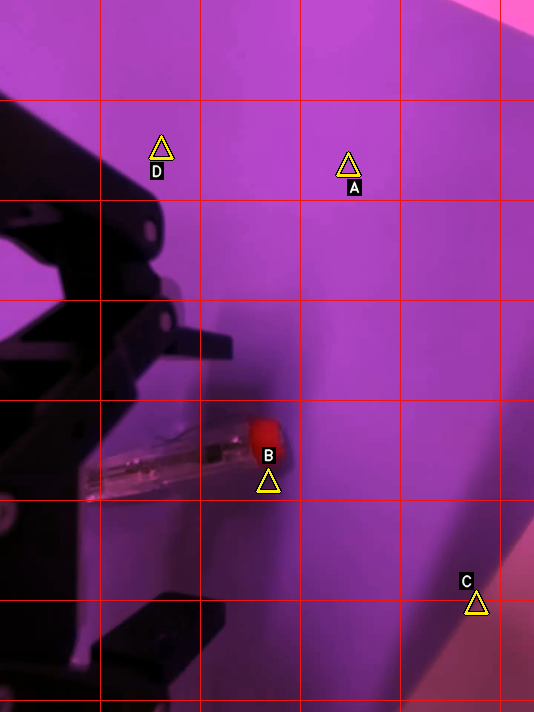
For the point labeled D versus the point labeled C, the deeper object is the point labeled D.
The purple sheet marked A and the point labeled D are 7 cm apart.
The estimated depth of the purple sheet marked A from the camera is 18 cm.
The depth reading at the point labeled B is 18 cm.
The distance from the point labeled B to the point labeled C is 8 cm.
